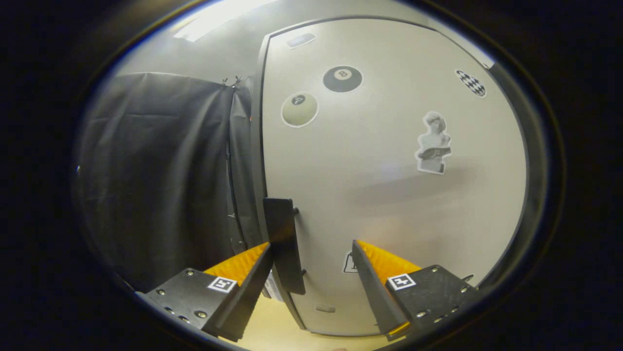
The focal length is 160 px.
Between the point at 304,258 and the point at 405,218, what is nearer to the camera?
the point at 405,218

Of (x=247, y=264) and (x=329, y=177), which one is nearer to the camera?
(x=247, y=264)

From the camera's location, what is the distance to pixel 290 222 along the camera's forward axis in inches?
5.30

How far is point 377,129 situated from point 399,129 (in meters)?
0.02

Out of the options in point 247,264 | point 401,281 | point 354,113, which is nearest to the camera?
point 401,281

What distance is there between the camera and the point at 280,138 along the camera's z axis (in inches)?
7.54

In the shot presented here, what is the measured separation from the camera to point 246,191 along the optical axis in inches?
21.37

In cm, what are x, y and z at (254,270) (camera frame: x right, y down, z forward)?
(-4.6, 7.7, 9.7)

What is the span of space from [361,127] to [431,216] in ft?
0.42

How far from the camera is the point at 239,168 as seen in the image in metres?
0.55

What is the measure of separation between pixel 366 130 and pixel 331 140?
0.129ft

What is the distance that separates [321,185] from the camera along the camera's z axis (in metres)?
0.17

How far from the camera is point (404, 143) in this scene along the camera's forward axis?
13.4 cm

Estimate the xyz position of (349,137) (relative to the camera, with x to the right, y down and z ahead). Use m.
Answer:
(0.035, -0.053, 0.156)

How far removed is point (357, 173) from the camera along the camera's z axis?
6.13 inches

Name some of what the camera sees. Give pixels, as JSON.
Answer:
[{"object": "dark handle", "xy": [283, 244]}, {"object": "bust", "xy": [433, 143]}]

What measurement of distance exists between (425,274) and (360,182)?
115mm

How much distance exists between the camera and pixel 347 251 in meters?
0.17
